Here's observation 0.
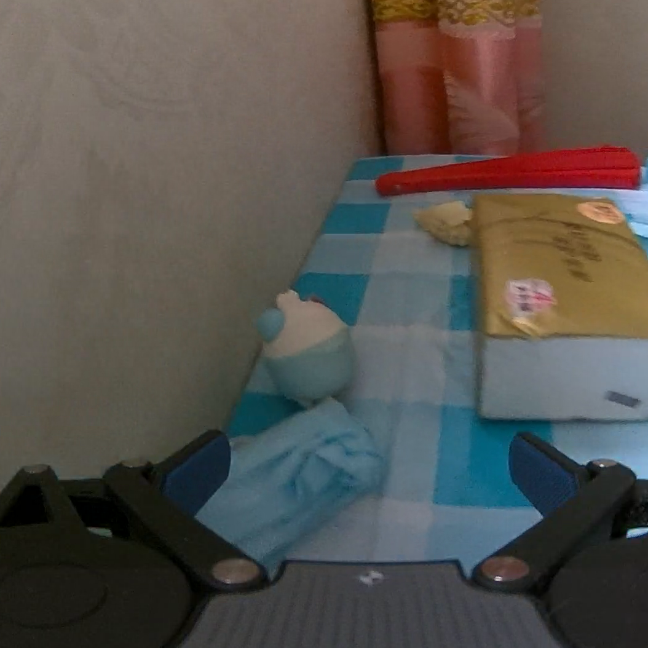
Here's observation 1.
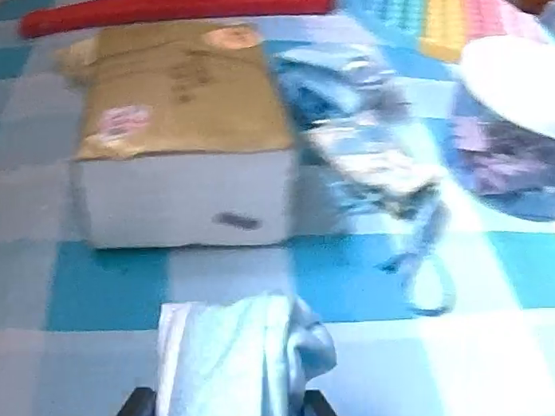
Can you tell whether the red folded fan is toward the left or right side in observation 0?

Right

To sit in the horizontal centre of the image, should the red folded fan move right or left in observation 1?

Right

